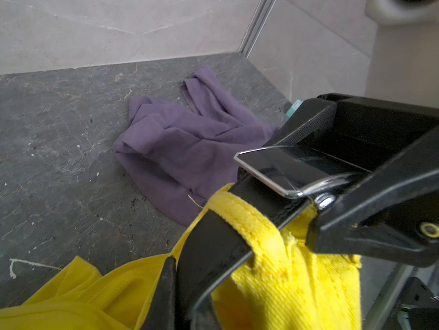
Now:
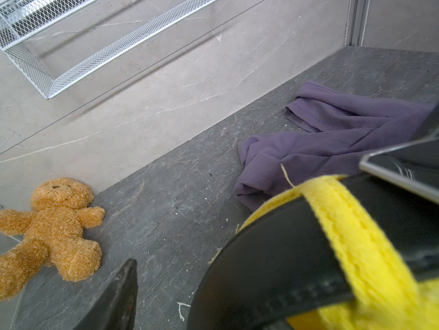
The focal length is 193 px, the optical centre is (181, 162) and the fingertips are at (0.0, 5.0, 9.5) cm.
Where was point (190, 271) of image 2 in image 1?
[37, 224]
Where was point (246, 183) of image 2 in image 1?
[127, 142]
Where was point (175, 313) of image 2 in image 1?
[4, 270]
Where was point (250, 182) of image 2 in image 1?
[131, 143]
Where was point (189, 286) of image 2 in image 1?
[31, 240]
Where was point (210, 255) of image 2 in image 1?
[67, 209]
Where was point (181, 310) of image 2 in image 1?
[13, 267]
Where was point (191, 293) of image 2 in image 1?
[33, 248]
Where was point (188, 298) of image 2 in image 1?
[27, 254]
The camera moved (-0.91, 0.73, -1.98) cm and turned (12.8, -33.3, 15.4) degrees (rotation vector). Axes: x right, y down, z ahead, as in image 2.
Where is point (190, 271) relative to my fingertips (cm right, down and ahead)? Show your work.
In image 1: (37, 224)
Lens distortion: small
With the camera's turn undone = (37, 224) rotated by (-12.8, 33.3, -15.4) degrees = (186, 279)
Parallax in y = 279 - 271 = 8 px, too small to triangulate
Depth ≈ 33.3 cm
Right of the camera ≈ 1.5 cm
Down from the camera ≈ 17.7 cm
Offset = (right, down, depth) - fingertips = (1.5, 17.7, 33.3) - (0.0, 5.0, 9.5) = (1.5, 12.7, 23.8) cm
If I closed now, would that point be between the fingertips? no
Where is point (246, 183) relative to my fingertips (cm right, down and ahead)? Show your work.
In image 1: (127, 142)
Lens distortion: small
With the camera's turn undone = (127, 142) rotated by (-12.8, 33.3, -15.4) degrees = (244, 186)
Parallax in y = 186 - 183 = 3 px, too small to triangulate
Depth ≈ 32.9 cm
Right of the camera ≈ 11.0 cm
Down from the camera ≈ 3.4 cm
Offset = (right, down, depth) - fingertips = (11.0, 3.4, 32.9) - (0.0, 5.0, 9.5) = (11.0, -1.6, 23.4) cm
If I closed now, would that point be between the fingertips? no
